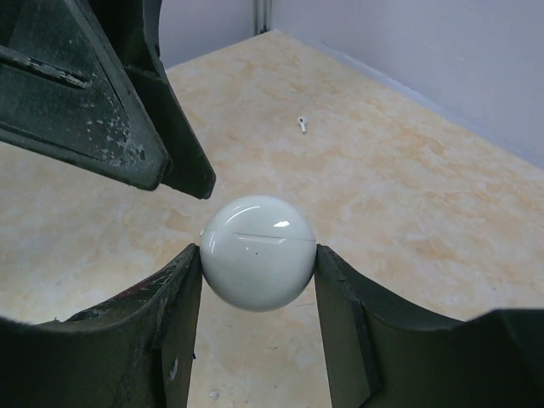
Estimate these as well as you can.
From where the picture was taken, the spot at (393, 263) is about 38.2 cm away.
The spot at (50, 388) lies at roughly 4.7 cm from the camera.
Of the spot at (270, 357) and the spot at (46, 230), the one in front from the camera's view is the spot at (270, 357).
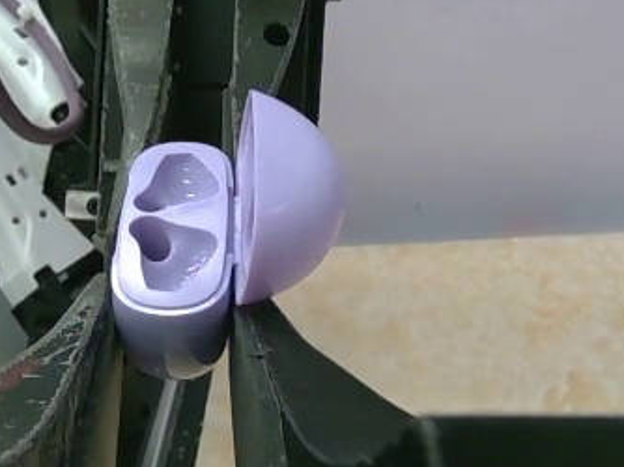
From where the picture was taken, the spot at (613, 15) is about 68.3 cm away.
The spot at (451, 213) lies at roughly 79.4 cm from the camera.
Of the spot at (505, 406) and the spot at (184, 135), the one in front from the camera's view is the spot at (184, 135).
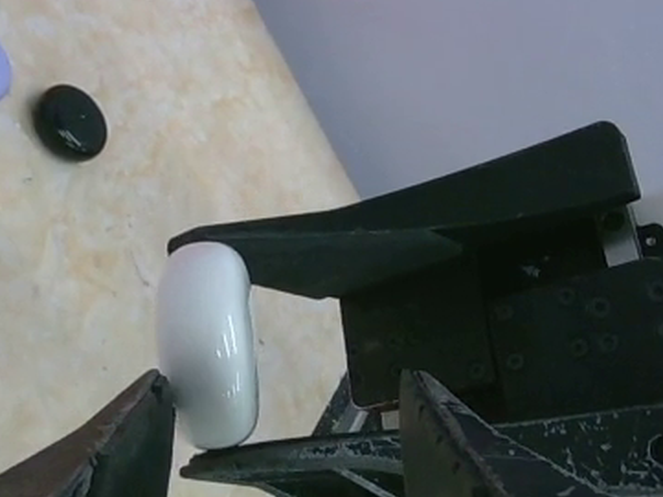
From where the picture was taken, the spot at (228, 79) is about 64.1 cm away.
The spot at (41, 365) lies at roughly 37.4 cm from the camera.
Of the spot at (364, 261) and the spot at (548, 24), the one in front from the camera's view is the spot at (364, 261).
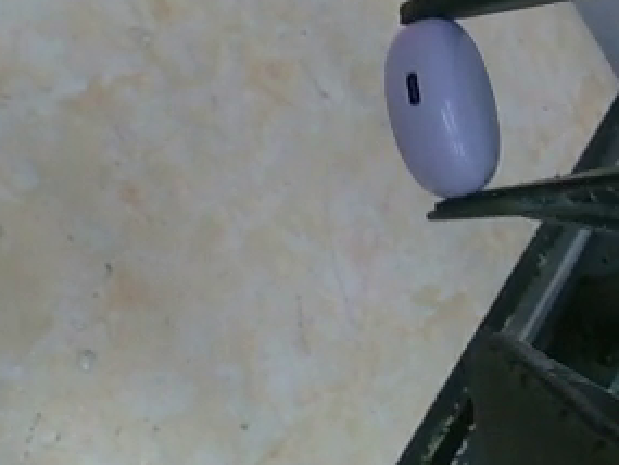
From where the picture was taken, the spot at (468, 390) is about 53.7 cm away.
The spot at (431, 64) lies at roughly 21.8 cm from the camera.
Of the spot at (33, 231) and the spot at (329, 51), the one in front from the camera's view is the spot at (33, 231).
